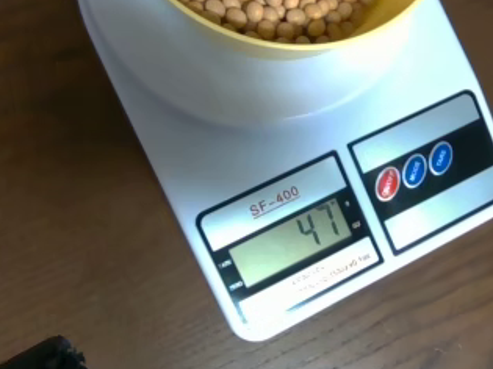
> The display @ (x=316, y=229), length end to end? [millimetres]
52
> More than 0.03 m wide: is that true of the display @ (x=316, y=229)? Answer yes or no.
No.
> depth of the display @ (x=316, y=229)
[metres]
0.227
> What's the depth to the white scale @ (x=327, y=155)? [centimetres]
22.6
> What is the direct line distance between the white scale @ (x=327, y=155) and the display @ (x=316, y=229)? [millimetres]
33
